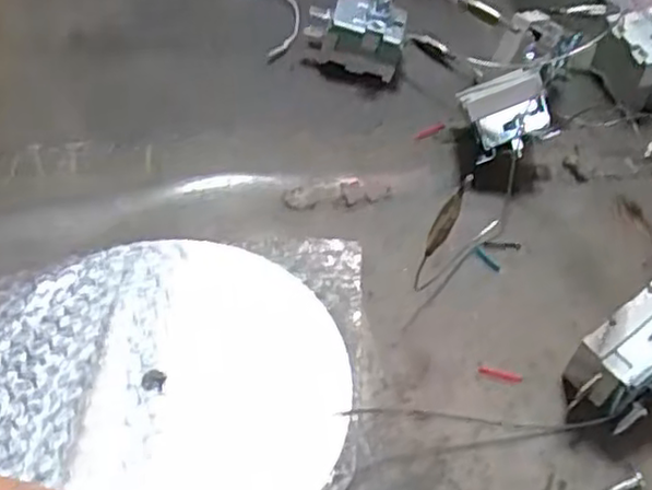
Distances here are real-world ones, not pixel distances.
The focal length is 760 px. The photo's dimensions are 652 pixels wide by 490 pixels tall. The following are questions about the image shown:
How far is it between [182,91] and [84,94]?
43mm

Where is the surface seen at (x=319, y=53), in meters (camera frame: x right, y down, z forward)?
(-0.003, -0.090, 0.361)

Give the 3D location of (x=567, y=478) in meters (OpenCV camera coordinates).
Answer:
(0.077, 0.074, 0.246)

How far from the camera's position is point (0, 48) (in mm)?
359

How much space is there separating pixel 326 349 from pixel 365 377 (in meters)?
0.03

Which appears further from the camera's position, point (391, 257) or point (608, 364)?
point (391, 257)

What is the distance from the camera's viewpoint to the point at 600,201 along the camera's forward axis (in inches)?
12.93

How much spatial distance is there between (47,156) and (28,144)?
1.1 cm

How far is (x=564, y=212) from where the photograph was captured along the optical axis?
32.4 centimetres

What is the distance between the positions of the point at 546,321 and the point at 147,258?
147mm

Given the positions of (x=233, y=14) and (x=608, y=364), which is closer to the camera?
(x=608, y=364)

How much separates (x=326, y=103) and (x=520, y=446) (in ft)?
0.56

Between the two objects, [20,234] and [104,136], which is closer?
[20,234]

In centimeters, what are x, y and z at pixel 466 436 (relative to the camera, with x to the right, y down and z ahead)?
(4.6, 6.3, 25.2)

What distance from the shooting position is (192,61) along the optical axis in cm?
35.3

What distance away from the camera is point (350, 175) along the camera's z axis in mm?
318

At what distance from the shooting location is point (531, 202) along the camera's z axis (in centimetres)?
32.3

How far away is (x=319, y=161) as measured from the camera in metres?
0.32

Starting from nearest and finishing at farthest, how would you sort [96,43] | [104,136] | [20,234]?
[20,234] < [104,136] < [96,43]

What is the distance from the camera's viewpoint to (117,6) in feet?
1.20

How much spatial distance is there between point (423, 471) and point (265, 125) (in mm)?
162

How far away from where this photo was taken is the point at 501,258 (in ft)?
0.99

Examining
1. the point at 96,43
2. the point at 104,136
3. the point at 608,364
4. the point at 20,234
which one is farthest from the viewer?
the point at 96,43
